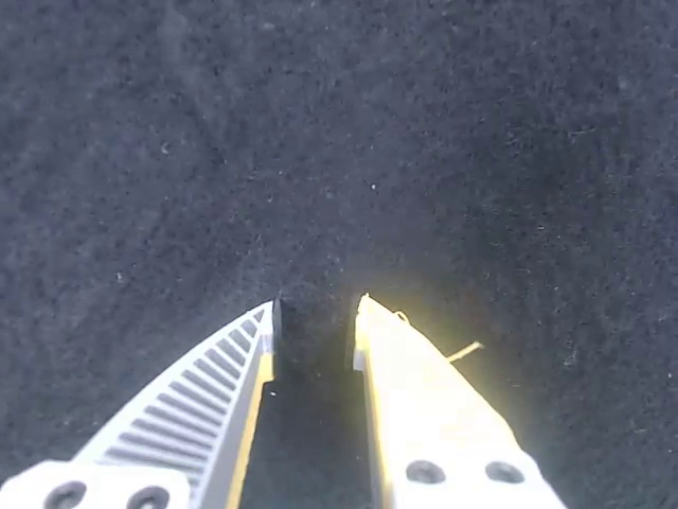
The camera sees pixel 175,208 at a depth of 12 cm.
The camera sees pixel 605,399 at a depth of 14 cm.
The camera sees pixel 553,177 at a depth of 13 cm.
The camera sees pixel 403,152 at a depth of 12 cm.
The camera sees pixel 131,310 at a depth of 12 cm.
